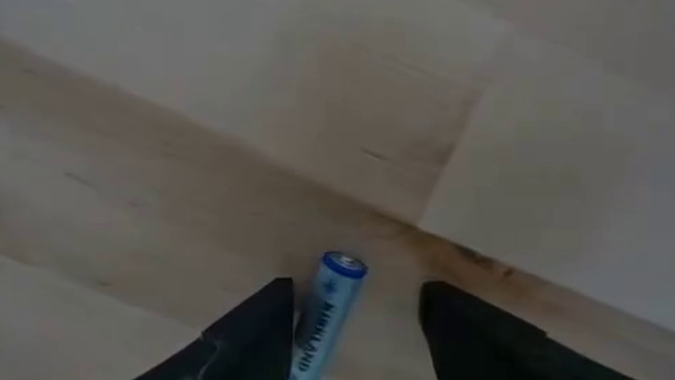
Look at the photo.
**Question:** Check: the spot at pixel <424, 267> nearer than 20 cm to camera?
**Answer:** Yes.

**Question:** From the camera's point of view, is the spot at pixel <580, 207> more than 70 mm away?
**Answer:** Yes.

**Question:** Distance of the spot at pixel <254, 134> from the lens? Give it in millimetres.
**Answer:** 92 mm.

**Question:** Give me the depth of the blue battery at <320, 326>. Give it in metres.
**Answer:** 0.099 m.

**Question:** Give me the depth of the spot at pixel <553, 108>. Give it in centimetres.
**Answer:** 8.9 cm.

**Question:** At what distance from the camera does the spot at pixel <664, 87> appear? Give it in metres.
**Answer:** 0.088 m.

